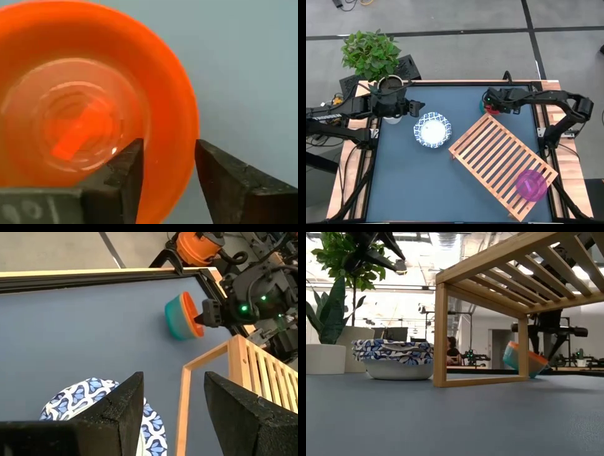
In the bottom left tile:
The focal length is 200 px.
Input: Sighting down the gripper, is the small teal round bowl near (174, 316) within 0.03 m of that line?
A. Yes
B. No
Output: B.
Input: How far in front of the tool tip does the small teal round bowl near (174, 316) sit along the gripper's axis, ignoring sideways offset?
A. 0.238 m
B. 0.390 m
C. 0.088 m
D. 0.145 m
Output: B.
